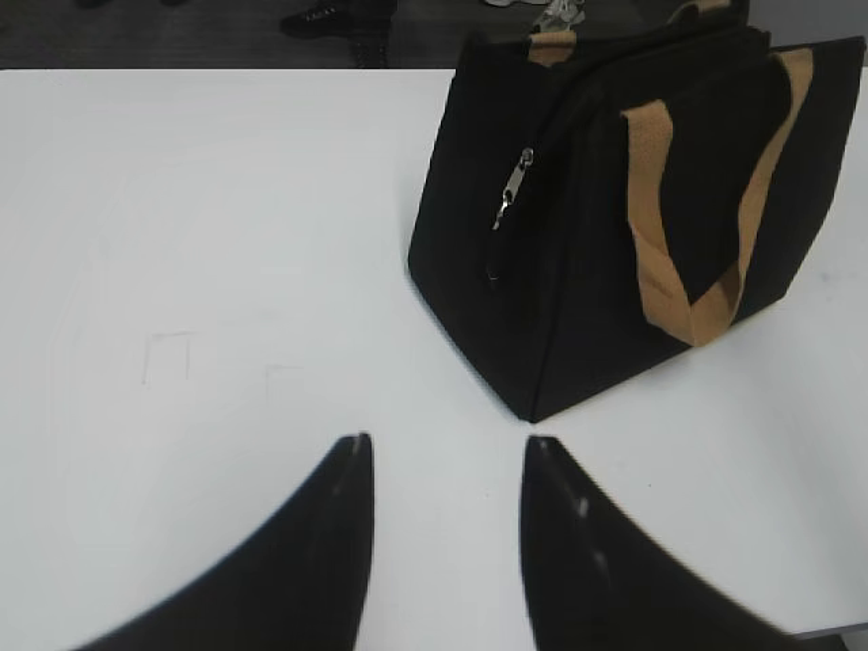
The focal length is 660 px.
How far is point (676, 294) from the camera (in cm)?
34.9
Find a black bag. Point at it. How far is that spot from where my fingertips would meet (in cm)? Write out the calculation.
Where the fingertips would meet: pixel (449, 486), depth ≈ 12.0 cm
Black bag: pixel (597, 244), depth ≈ 31.9 cm
Forward = object depth - fingertip depth = 31.9 - 12.0 = 19.9 cm
Right of the fingertips ≈ 7.4 cm
Down from the fingertips ≈ -6.2 cm
Distance = √(forward² + right² + down²) = √(19.9² + 7.4² + (-6.2)²) = 22.1 cm
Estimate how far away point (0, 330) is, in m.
0.444
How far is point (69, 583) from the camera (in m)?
0.340
